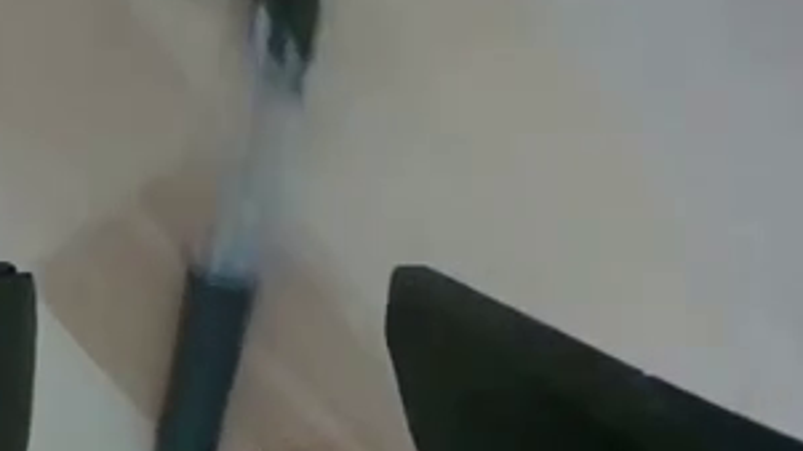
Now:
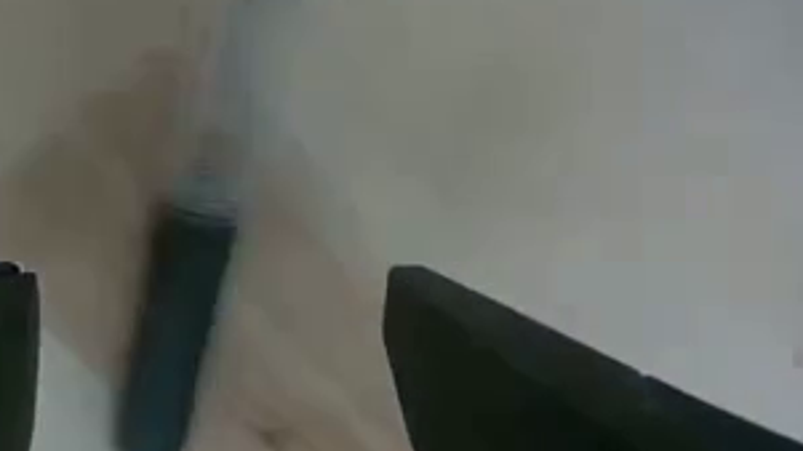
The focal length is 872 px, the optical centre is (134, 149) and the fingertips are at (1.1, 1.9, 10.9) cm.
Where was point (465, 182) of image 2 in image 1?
[447, 254]
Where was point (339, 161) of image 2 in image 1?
[342, 236]
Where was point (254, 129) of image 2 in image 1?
[272, 210]
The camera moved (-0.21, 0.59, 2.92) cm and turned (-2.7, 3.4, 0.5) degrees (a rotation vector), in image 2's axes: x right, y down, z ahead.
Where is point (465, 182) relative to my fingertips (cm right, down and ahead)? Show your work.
In image 1: (447, 254)
Lens distortion: small
With the camera's turn undone = (447, 254) rotated by (2.7, -3.4, -0.5) degrees = (389, 208)
Shift in x = 389 - 465 = -76 px
Pixels from centre = 389 - 134 = 255 px
Depth = (focal length · move right - pixels from centre · move ahead) / shift = (872 · (-0.21) - 255 · 2.92) / (-76) = (-183.12 - 744.6) / (-76) = -927.72 / (-76) = 12.2 cm
Right of the camera = (x - centre x) · depth / focal length = (465 - 134) · 12.2 / 872 = 4.6 cm
Down from the camera = (y - centre y) · depth / focal length = (182 - 149) · 12.2 / 872 = 0.5 cm
Offset = (right, down, depth) - fingertips = (4.6, 0.5, 12.2) - (1.1, 1.9, 10.9) = (3.5, -1.4, 1.3) cm
Between the fingers? no
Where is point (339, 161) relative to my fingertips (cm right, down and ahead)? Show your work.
In image 1: (342, 236)
Lens distortion: small
With the camera's turn undone = (342, 236) rotated by (2.7, -3.4, -0.5) degrees = (288, 192)
Shift in x = 288 - 339 = -51 px
Pixels from centre = 288 - 134 = 154 px
Depth = (focal length · move right - pixels from centre · move ahead) / shift = (872 · (-0.21) - 154 · 2.92) / (-51) = (-183.12 - 449.68) / (-51) = -632.8 / (-51) = 12.4 cm
Right of the camera = (x - centre x) · depth / focal length = (339 - 134) · 12.4 / 872 = 2.9 cm
Down from the camera = (y - centre y) · depth / focal length = (161 - 149) · 12.4 / 872 = 0.2 cm
Offset = (right, down, depth) - fingertips = (2.9, 0.2, 12.4) - (1.1, 1.9, 10.9) = (1.8, -1.7, 1.5) cm
Between the fingers? no
